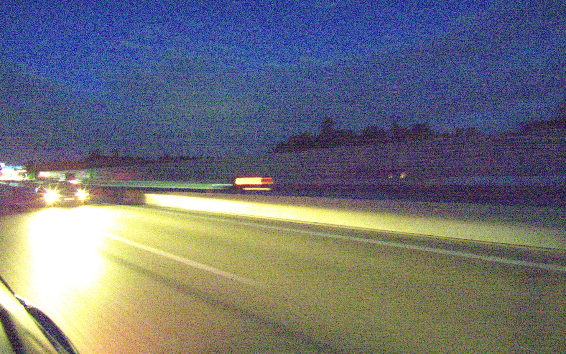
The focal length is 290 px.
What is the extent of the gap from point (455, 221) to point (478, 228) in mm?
450

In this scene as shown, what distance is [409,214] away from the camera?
7.40 m

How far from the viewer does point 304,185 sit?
31985 mm

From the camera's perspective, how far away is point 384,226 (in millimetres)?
7696

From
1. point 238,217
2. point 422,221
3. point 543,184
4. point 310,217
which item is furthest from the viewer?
point 543,184

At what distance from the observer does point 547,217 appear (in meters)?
5.71

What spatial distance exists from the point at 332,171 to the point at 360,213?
23.3m

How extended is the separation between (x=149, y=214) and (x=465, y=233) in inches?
467

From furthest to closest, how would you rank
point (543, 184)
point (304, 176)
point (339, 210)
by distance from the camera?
point (304, 176) → point (543, 184) → point (339, 210)

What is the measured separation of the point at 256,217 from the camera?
1089 cm

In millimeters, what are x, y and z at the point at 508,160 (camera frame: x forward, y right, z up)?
(21344, 16679, 1072)

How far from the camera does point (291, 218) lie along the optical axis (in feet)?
32.0

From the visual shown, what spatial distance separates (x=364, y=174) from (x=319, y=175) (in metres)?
5.31

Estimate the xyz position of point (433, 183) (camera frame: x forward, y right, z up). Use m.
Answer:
(24.57, 12.93, -0.61)

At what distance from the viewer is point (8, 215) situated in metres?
13.4

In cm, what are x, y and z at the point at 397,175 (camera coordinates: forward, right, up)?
(2667, 1077, 4)

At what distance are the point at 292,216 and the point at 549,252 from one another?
6337mm

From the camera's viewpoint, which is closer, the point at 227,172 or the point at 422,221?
the point at 422,221

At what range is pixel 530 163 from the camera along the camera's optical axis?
811 inches

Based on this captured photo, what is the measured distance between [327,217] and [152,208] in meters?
10.7

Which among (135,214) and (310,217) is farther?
(135,214)

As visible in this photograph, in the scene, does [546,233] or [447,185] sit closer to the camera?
[546,233]

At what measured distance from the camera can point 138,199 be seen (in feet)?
59.9
